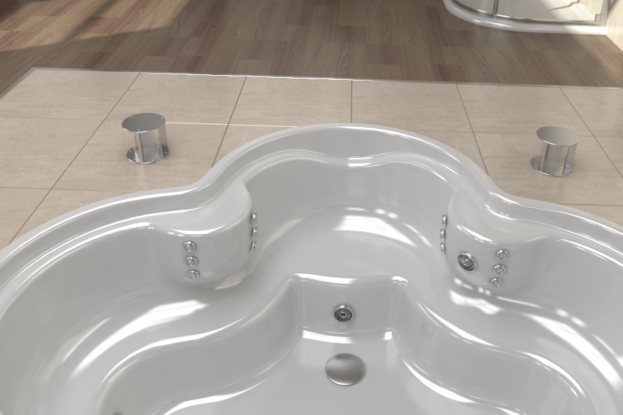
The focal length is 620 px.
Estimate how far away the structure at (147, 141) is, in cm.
226.6
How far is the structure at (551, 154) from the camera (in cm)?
230.6
